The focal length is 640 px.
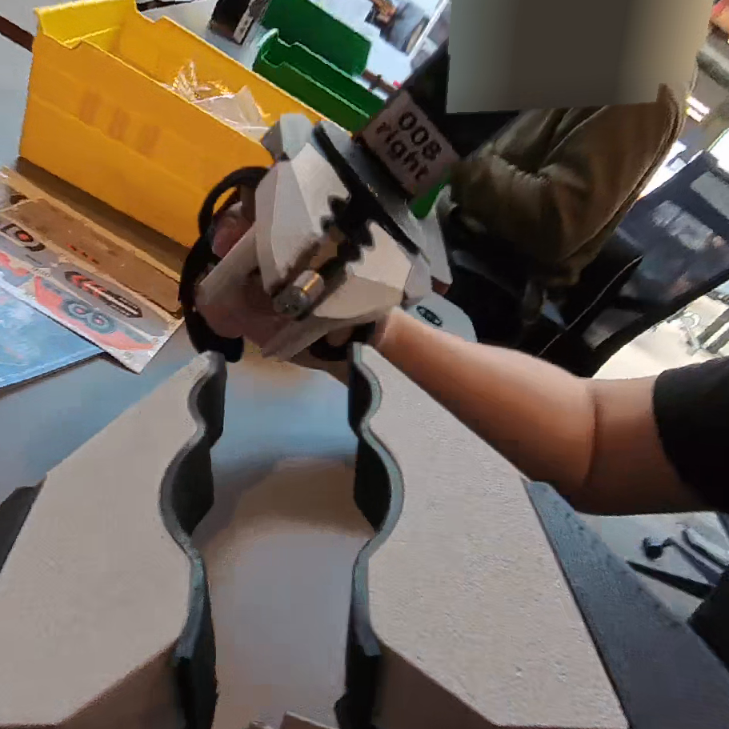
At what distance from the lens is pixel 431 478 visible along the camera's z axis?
0.10 m

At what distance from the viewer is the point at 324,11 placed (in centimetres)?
159.7

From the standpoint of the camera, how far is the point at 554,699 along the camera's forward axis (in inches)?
2.59

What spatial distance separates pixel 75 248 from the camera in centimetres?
41.8

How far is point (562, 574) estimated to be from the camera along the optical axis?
0.266ft

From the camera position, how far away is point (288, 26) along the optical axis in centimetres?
160.4

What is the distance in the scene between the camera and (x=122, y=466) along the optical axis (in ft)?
0.31

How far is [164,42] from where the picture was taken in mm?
607
